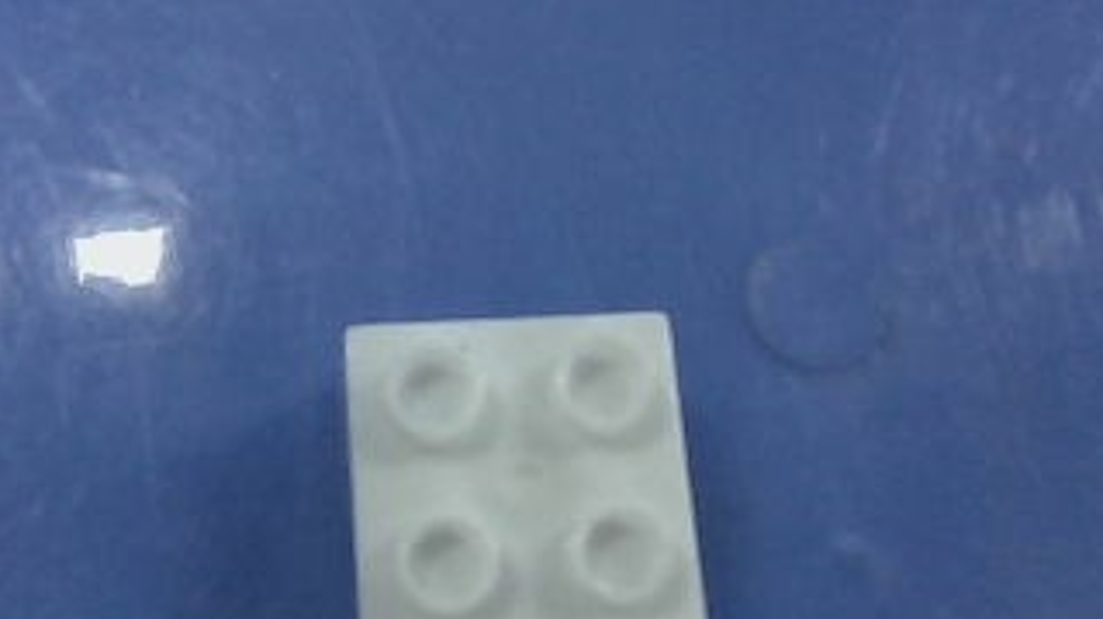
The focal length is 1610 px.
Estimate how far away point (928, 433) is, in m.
0.178
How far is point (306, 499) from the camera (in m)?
0.172
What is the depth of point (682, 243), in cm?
18.4
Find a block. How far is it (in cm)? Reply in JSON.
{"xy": [523, 520], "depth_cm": 15.4}
